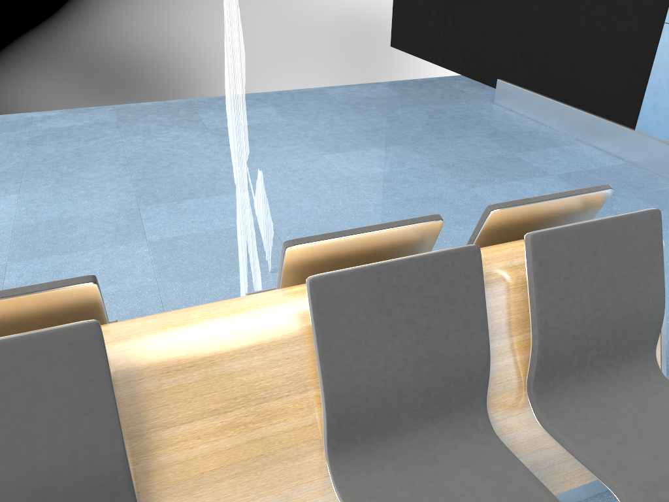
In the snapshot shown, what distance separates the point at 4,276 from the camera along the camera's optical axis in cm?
305

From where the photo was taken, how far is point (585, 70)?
5.36 metres

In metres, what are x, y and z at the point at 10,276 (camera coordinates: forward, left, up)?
(3.04, 1.70, -0.14)

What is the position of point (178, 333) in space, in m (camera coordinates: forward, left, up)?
(1.39, 0.38, -0.20)

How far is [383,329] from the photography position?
1.48m

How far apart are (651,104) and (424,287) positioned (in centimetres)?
379

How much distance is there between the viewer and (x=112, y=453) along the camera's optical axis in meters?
1.28

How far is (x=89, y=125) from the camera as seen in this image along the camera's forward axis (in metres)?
5.26

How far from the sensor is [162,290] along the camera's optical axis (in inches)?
116

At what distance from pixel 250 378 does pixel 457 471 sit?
60 cm

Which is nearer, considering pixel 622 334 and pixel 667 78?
pixel 622 334

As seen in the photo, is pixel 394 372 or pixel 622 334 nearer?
pixel 394 372

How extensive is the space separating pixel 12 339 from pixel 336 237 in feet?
2.66

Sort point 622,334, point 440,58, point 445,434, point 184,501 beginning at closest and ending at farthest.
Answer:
1. point 184,501
2. point 445,434
3. point 622,334
4. point 440,58

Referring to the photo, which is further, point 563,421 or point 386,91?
point 386,91

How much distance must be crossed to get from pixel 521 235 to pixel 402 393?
0.74 m

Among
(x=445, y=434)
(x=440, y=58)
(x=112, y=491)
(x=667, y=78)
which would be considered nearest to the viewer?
(x=112, y=491)

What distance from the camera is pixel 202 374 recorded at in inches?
55.0

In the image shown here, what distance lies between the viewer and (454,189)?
4102mm

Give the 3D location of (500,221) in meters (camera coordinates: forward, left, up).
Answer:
(1.82, -0.52, 0.09)

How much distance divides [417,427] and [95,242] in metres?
2.47

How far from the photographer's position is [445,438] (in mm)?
1613

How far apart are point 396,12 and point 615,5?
13.3 feet
